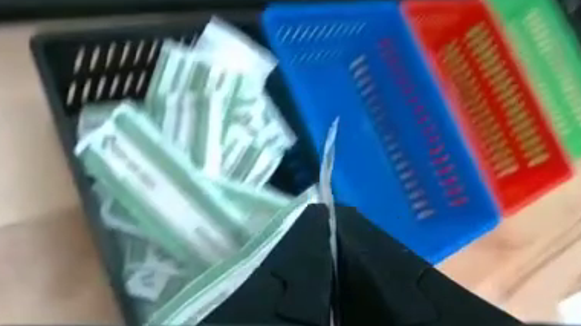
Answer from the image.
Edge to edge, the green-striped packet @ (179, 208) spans 1.2 inches.
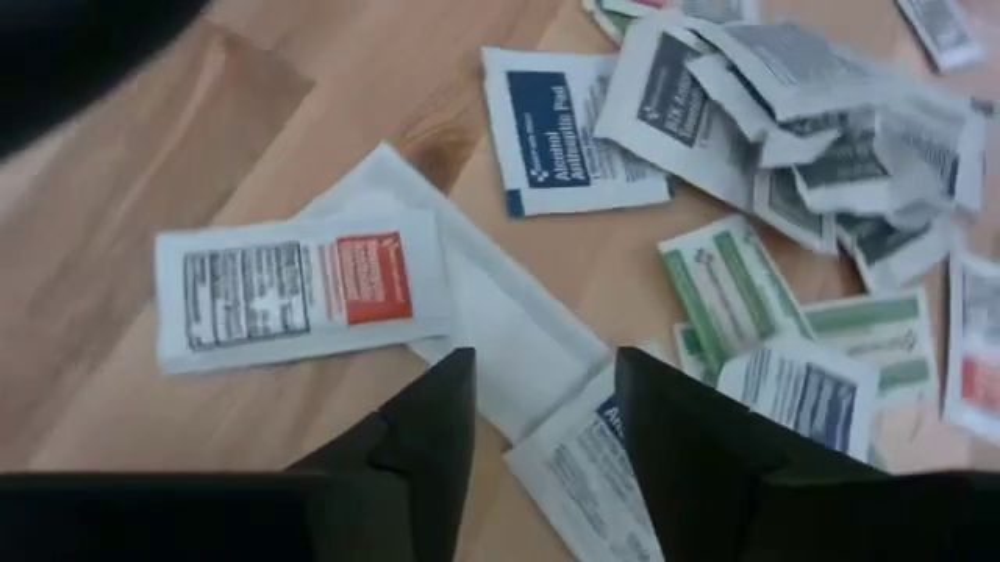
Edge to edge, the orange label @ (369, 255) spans 0.6 inches.
